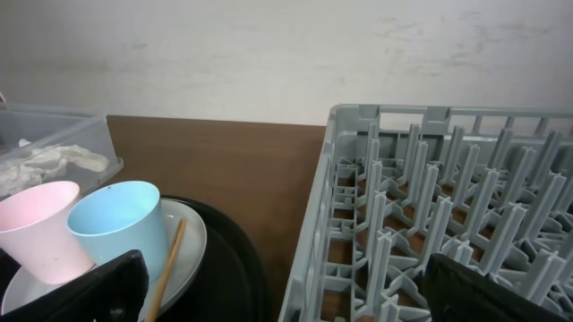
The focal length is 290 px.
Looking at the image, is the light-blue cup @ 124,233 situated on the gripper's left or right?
left
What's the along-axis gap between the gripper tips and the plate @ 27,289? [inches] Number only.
5
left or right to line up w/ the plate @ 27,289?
left
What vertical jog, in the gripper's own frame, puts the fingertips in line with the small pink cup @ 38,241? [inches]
down by 4
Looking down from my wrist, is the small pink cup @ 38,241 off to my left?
Yep.
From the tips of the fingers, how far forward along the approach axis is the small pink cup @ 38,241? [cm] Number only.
12
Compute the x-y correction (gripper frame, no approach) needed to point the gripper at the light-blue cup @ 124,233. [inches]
left by 5; down by 3
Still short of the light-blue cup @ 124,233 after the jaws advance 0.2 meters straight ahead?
Nope.
